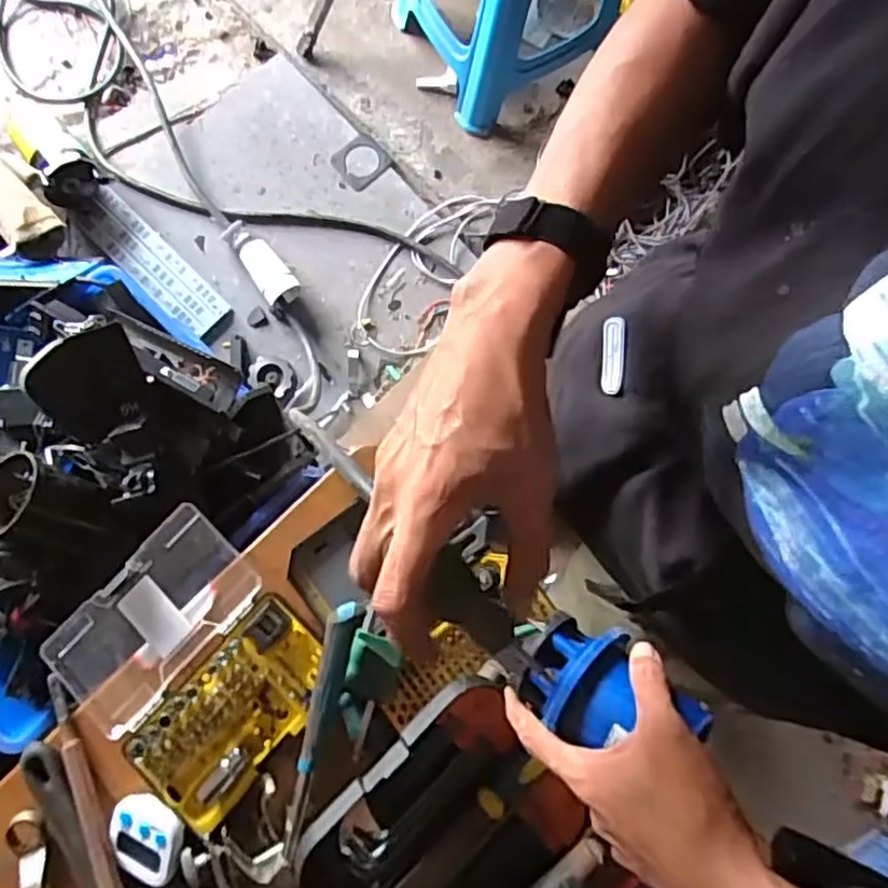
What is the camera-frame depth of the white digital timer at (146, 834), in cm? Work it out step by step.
Edge pixels: (147, 792), (147, 887)
True size across the line of sight ≈ 8.3 cm
Size in the image = 887 − 792 = 95 px
Focal length ≈ 690 px
Distance = focal length × true size / size in the image = 690 × 8.3 / 95 = 60.3 cm
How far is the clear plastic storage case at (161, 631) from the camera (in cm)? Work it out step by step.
Edge pixels: (226, 540), (72, 699)
True size across the line of sight ≈ 20.9 cm
Size in the image = √((226 − 72)² + (699 − 540)²) = 221 px
Distance = focal length × true size / size in the image = 690 × 20.9 / 221 = 65.3 cm
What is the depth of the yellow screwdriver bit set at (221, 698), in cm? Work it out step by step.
Edge pixels: (306, 626), (158, 797)
True size across the line of sight ≈ 20.4 cm
Size in the image = √((306 − 158)² + (797 − 626)²) = 226 px
Distance = focal length × true size / size in the image = 690 × 20.4 / 226 = 62.3 cm
